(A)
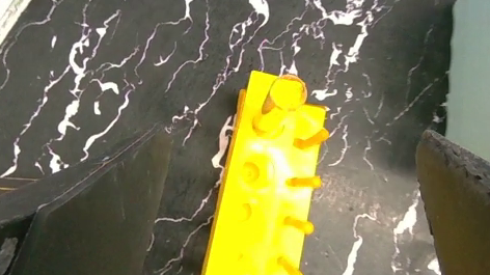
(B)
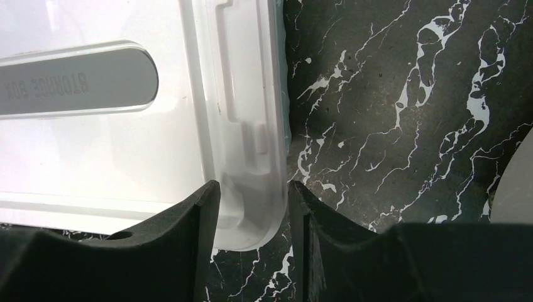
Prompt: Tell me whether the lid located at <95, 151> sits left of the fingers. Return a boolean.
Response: true

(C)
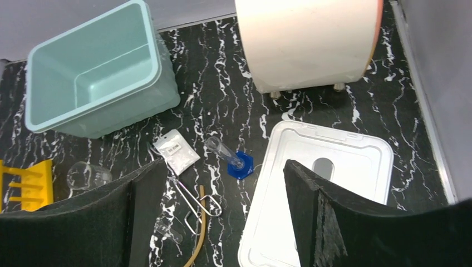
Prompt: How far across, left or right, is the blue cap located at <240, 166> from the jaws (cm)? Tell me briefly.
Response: 1.8 cm to the right to line up with the blue cap located at <240, 166>.

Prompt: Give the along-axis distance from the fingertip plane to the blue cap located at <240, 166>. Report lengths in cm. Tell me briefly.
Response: 17.0 cm along the approach axis.

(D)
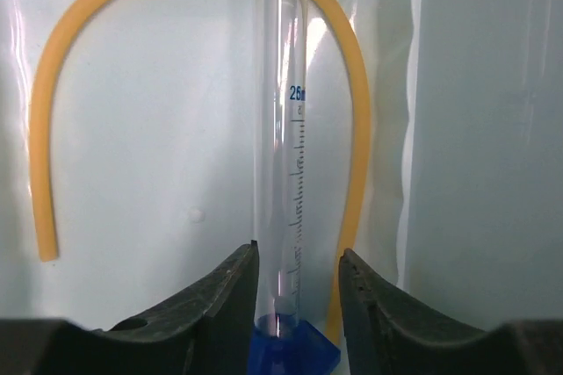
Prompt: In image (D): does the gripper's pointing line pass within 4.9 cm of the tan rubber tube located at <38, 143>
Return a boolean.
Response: false

